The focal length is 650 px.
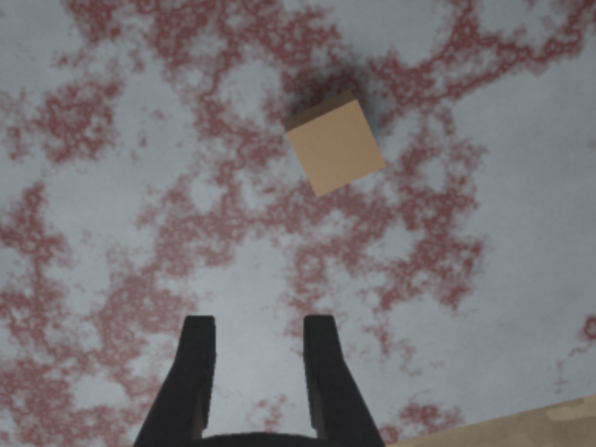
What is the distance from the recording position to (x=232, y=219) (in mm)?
433

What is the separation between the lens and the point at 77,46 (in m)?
0.39

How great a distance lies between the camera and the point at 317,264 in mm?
447

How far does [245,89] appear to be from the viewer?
15.89 inches

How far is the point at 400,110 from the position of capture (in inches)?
16.25

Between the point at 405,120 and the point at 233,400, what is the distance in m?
0.24

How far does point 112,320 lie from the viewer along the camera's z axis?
0.46 meters

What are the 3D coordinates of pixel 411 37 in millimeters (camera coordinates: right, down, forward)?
(69, -113, 397)

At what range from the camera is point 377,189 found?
1.411ft

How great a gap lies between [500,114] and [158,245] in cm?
23.9

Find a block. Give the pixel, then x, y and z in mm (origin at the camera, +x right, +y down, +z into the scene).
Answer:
[334, 143], at (21, -47, 380)

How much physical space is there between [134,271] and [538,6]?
30.9cm

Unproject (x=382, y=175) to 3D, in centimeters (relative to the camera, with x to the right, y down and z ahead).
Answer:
(5.5, -3.2, 42.7)

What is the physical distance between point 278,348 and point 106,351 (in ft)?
0.41

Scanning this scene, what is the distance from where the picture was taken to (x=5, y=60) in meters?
0.39
